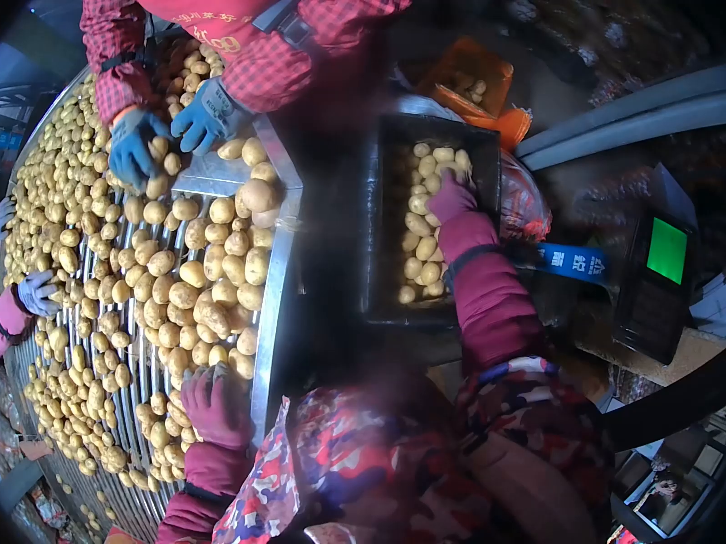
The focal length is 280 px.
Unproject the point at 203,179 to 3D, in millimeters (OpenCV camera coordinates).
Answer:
(-259, -151, 384)

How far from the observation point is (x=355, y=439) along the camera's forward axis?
0.577 ft

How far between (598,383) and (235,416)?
1.818m

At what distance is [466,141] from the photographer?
0.546 m

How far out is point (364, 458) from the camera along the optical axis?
15.6cm

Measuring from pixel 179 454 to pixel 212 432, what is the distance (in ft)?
0.549

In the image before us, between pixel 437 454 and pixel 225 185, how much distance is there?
0.442m

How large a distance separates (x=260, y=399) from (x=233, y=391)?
4.3 cm

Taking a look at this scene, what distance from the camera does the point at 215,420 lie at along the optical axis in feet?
1.025

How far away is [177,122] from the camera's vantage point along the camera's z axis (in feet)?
0.936

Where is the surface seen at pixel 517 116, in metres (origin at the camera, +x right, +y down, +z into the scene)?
(0.450, -0.452, 0.625)

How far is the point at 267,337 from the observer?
0.357 metres

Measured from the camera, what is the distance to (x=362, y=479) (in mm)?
139

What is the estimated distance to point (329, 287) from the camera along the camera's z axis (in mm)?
859

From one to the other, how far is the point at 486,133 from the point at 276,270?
1.530 ft

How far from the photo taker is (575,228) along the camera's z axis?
1113 mm

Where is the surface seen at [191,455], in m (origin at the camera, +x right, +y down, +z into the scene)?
(-0.256, 0.276, 0.290)
